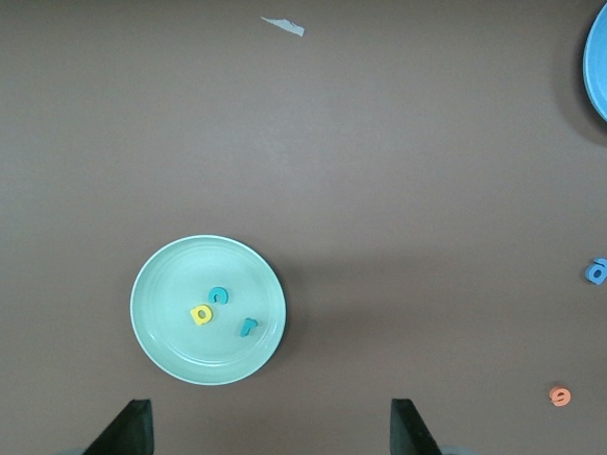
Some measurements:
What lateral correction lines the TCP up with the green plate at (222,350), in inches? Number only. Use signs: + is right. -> -3.6
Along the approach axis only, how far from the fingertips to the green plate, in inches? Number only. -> 14.5
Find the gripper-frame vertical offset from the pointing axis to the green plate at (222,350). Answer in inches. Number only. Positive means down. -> 3.8
